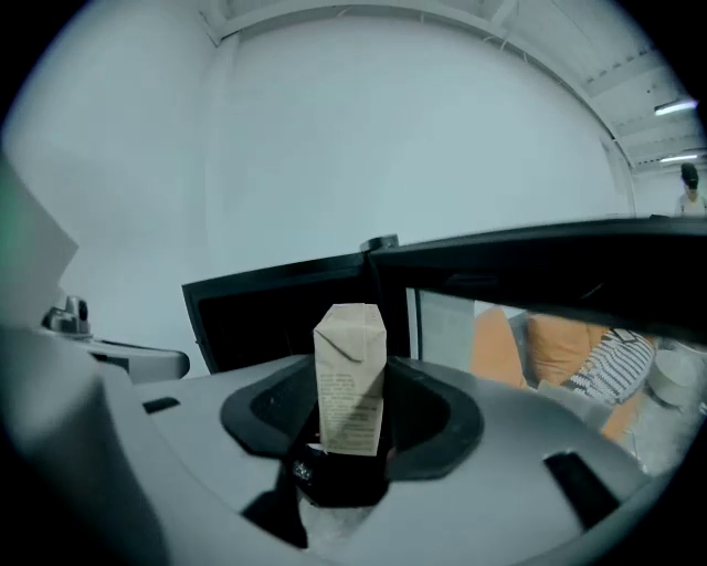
Input: What depth does the camera see the tan paper carton at pixel 350,375 at?
1: 6.3 centimeters
2: 16.6 centimeters
3: 3.9 centimeters
4: 10.2 centimeters
Output: 4: 10.2 centimeters
Input: Is the surface at 401,170 farther from the camera than the surface at 487,238, or is it the other way around?
1: the surface at 487,238
2: the surface at 401,170
Output: 2: the surface at 401,170
Input: Depth-wise, which is further back, the surface at 357,128 or the surface at 354,334?
1: the surface at 357,128
2: the surface at 354,334
Output: 1: the surface at 357,128
